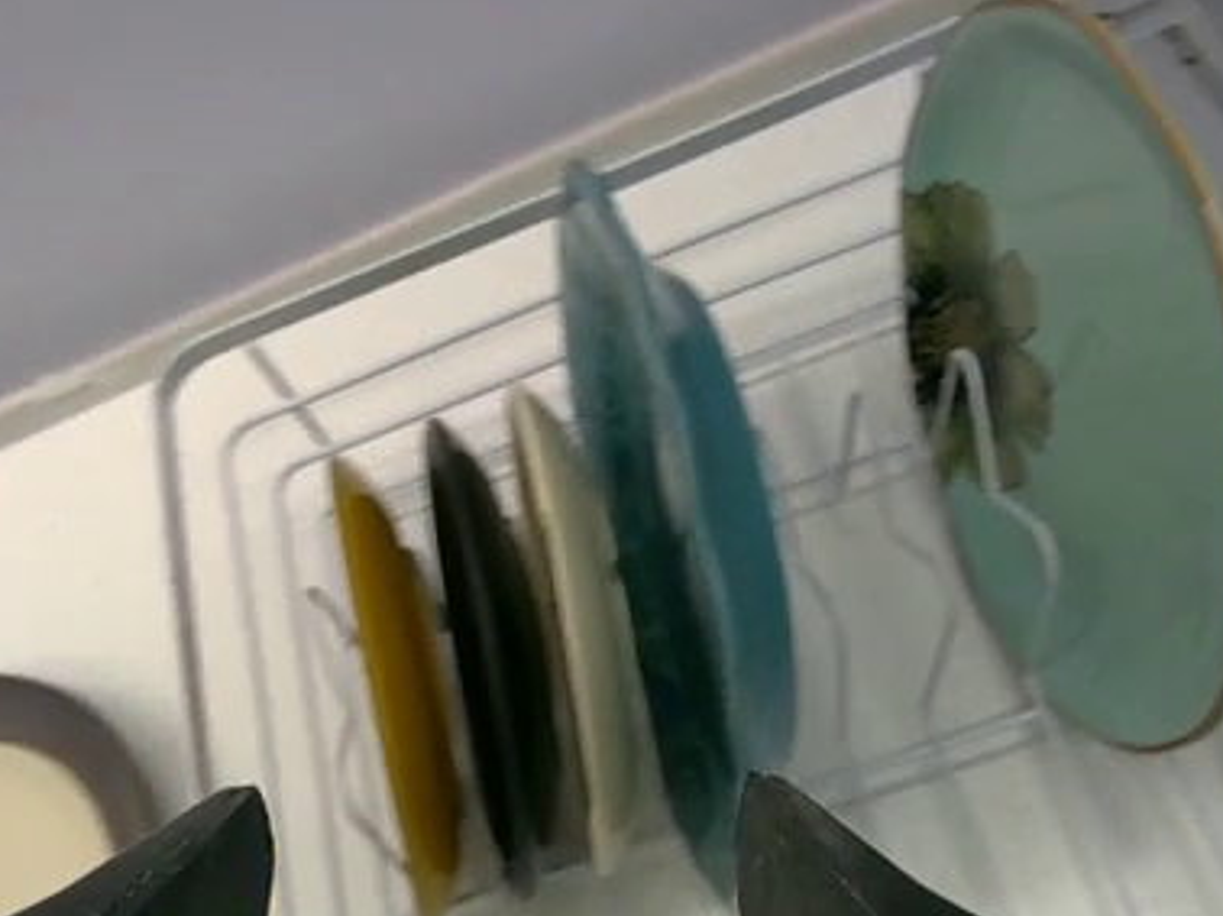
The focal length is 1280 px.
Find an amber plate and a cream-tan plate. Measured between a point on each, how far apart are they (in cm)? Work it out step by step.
Amber plate: pixel (399, 691), depth ≈ 33.9 cm
Cream-tan plate: pixel (574, 623), depth ≈ 32.0 cm
Gap in the image plane ≈ 4.9 cm
Depth gap = 33.9 - 32.0 = 1.9 cm
Total distance = √(gap in the image plane² + depth gap²) = √(4.9² + 1.9²) = 5.3 cm
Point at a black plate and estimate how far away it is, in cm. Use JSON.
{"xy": [493, 655], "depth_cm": 32.8}
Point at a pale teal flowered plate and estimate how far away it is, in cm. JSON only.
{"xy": [1091, 380], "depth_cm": 33.8}
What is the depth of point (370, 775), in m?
0.479
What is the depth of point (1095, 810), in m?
0.396
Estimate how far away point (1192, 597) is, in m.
0.292
